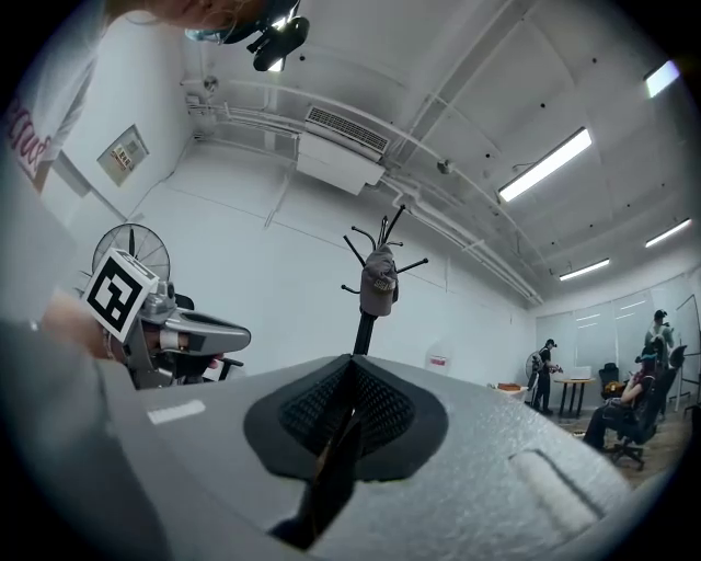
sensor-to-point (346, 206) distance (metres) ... 2.1
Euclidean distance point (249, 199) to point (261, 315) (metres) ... 1.3
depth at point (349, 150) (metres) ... 1.5
